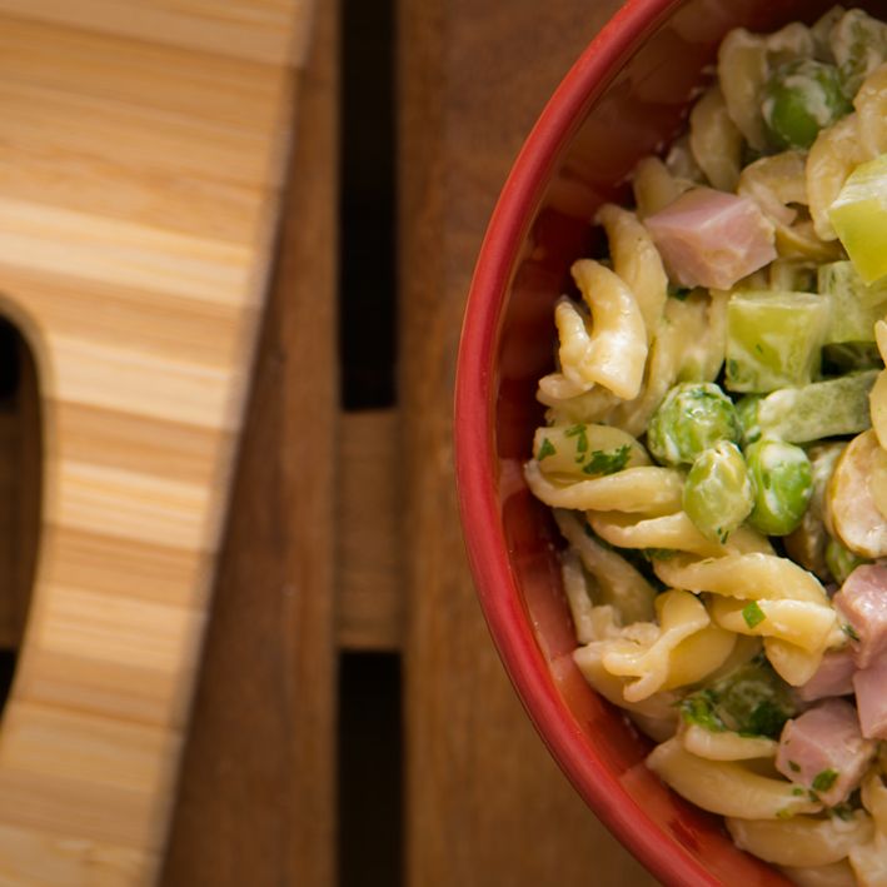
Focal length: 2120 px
From the lens, the spiral pasta piece @ <727, 786> is about 9.1 inches away.
Relative to the camera, the point at <542, 524> sits at a depth of 9.5 inches.
The depth of the point at <219, 524> is 10.9 inches.
The diced cucumber @ <817, 409> lies at roughly 9.0 inches from the camera.
